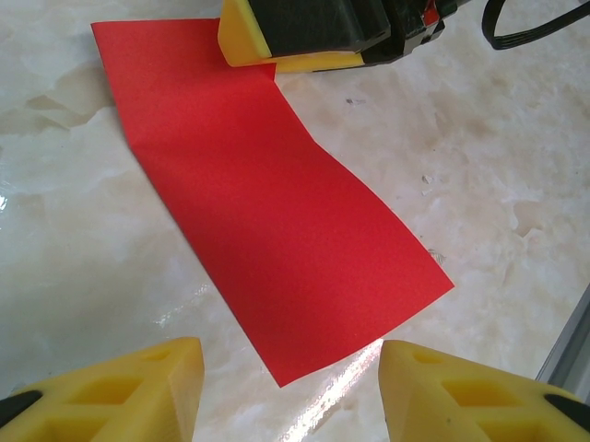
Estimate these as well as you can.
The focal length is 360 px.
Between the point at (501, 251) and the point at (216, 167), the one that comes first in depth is the point at (216, 167).
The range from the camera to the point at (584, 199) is 12.7 inches.
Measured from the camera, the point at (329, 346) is 7.2 inches away.
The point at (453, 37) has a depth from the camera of 12.5 inches.
